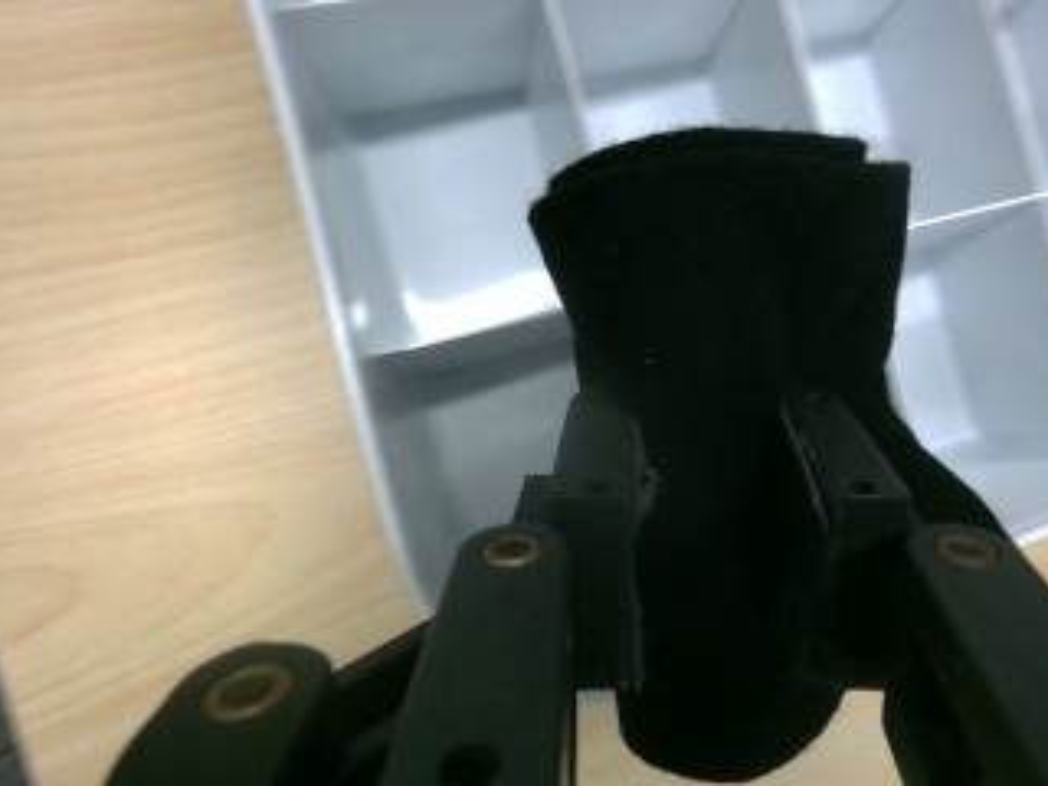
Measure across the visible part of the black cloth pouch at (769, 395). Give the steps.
True size ≈ 8.6 cm
Edges: (722, 127), (827, 721)
Apparent size = √((827 − 722)² + (721 − 127)²) = 603 px
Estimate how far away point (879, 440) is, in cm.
10.6
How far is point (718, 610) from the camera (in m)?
0.099
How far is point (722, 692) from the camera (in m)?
0.101
